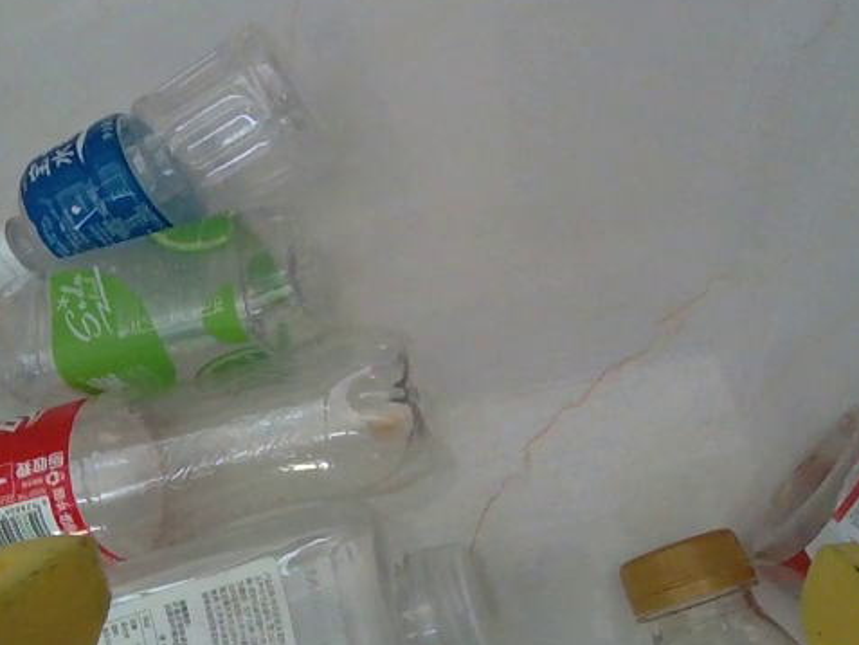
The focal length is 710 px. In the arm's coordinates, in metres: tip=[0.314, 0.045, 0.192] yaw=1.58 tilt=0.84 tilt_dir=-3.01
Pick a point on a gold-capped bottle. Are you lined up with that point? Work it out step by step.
Gold-capped bottle: pixel (715, 644)
Spot straight below the gripper: (515, 584)
Offset right in the image: about 0.062 m
Offset up in the image: about -0.018 m
Image right, in the arm's axes = (cos(yaw), sin(yaw)) = (cos(1.58), sin(1.58)) = (-0.009, 1.000)
Image up, in the arm's axes = (-sin(yaw), cos(yaw)) = (-1.000, -0.009)
Move = offset right * image right + offset up * image up = 0.062 * (-0.009, 1.000) + (-0.018) * (-1.000, -0.009) = (0.017, 0.062) m
Goal = tip + move = (0.314, 0.045) + (0.017, 0.062) = (0.331, 0.107) m
Distance to move = sqrt(0.017^2 + 0.062^2) = 0.064 m
Lined up (within 0.02 m)? 0.064 >= 0.02, so no
